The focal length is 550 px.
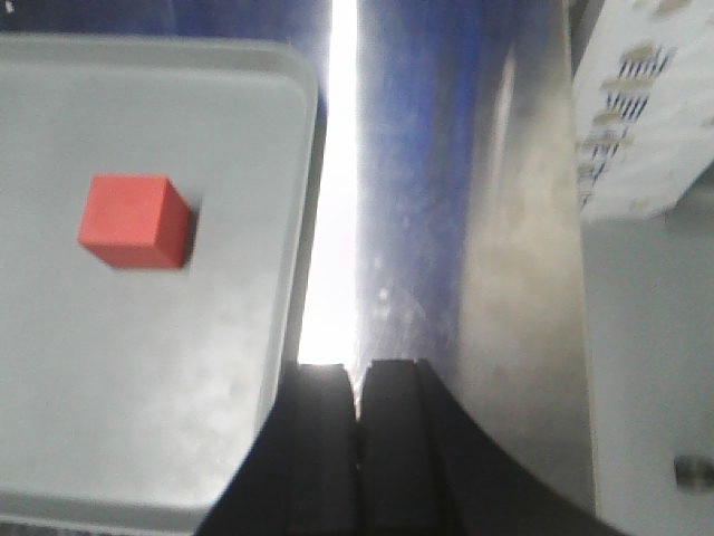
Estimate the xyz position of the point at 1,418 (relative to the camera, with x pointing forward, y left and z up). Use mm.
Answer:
(261, 167, -79)

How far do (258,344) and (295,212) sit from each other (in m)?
0.068

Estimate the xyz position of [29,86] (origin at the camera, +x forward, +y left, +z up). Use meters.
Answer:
(0.329, 0.194, 0.096)

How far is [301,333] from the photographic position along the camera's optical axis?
0.263 meters

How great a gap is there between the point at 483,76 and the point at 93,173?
0.729 feet

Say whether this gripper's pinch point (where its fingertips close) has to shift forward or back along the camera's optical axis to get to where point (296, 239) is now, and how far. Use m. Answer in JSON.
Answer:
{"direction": "forward", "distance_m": 0.142}

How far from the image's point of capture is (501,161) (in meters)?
0.289

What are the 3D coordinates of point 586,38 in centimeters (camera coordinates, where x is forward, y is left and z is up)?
(73.5, -30.1, 27.8)

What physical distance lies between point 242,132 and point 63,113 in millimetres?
109

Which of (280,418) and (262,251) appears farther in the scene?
(262,251)

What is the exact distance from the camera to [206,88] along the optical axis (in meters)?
0.316

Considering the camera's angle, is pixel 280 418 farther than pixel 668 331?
No

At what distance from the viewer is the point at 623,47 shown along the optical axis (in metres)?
0.734

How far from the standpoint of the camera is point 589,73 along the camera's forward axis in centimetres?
77.7

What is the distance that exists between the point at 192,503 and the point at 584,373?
0.179 m

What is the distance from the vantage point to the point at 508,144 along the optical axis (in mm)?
292

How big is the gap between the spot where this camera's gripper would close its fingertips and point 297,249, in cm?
14.9

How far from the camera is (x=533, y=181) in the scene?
0.285m

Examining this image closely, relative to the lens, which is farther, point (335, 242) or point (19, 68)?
point (19, 68)

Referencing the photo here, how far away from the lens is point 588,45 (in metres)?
0.733

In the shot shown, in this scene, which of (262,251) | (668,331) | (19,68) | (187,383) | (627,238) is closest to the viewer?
(187,383)

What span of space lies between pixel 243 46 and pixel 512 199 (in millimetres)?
168

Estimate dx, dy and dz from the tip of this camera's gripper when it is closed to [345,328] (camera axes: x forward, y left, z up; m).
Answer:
(0.143, 0.006, -0.008)

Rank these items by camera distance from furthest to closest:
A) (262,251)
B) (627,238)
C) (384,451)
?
(627,238) > (262,251) > (384,451)

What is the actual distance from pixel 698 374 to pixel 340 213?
1020mm

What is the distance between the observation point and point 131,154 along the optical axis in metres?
0.306

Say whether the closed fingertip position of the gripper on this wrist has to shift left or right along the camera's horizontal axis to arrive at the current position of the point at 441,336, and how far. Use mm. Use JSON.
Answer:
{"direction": "right", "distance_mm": 39}
